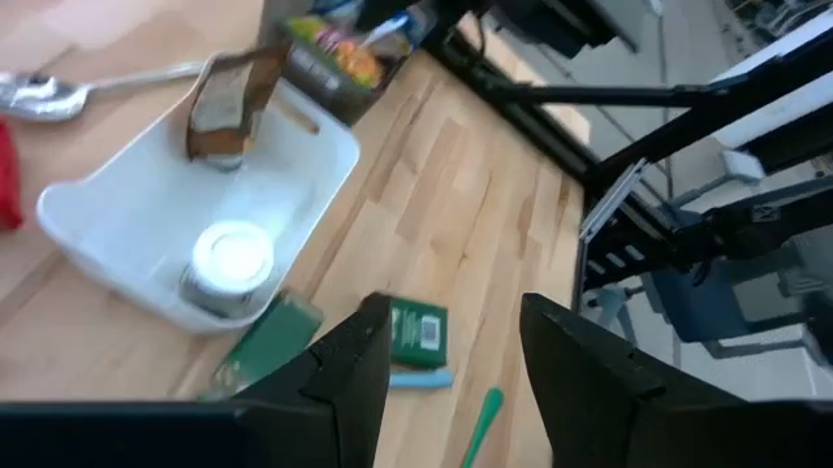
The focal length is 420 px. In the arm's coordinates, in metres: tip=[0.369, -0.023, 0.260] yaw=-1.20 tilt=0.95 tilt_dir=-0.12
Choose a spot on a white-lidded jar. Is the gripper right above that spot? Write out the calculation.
White-lidded jar: pixel (232, 254)
Spot straight below the gripper: (237, 398)
Gap right in the picture ≈ -0.037 m
Gap up in the picture ≈ 0.069 m
Picture right, in the arm's axes = (cos(yaw), sin(yaw)) = (cos(-1.20), sin(-1.20)) = (0.362, -0.932)
Picture up, in the arm's axes = (-sin(yaw), cos(yaw)) = (0.932, 0.362)
Move = gap right × picture right + gap up × picture up = -0.037 × (0.362, -0.932) + 0.069 × (0.932, 0.362) = (0.051, 0.059) m
Goal = tip + move = (0.369, -0.023) + (0.051, 0.059) = (0.420, 0.036) m
Distance to move = √(0.051² + 0.059²) = 0.078 m
Lined up (within 0.02 m)? 0.078 ≥ 0.02, so no
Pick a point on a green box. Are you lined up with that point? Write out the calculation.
Green box: pixel (421, 319)
Spot straight below the gripper: (237, 398)
Gap right in the picture ≈ 0.147 m
Gap up in the picture ≈ 0.077 m
Picture right, in the arm's axes = (cos(yaw), sin(yaw)) = (cos(-1.20), sin(-1.20)) = (0.362, -0.932)
Picture up, in the arm's axes = (-sin(yaw), cos(yaw)) = (0.932, 0.362)
Move = gap right × picture right + gap up × picture up = 0.147 × (0.362, -0.932) + 0.077 × (0.932, 0.362) = (0.125, -0.109) m
Goal = tip + move = (0.369, -0.023) + (0.125, -0.109) = (0.494, -0.132) m
Distance to move = √(0.125² + (-0.109)²) = 0.166 m
Lined up (within 0.02 m)? 0.166 ≥ 0.02, so no
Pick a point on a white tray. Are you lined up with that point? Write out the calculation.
White tray: pixel (125, 219)
Spot straight below the gripper: (237, 398)
Gap right in the picture ≈ -0.104 m
Gap up in the picture ≈ 0.123 m
Picture right, in the arm's axes = (cos(yaw), sin(yaw)) = (cos(-1.20), sin(-1.20)) = (0.362, -0.932)
Picture up, in the arm's axes = (-sin(yaw), cos(yaw)) = (0.932, 0.362)
Move = gap right × picture right + gap up × picture up = -0.104 × (0.362, -0.932) + 0.123 × (0.932, 0.362) = (0.077, 0.141) m
Goal = tip + move = (0.369, -0.023) + (0.077, 0.141) = (0.446, 0.118) m
Distance to move = √(0.077² + 0.141²) = 0.161 m
Lined up (within 0.02 m)? 0.161 ≥ 0.02, so no
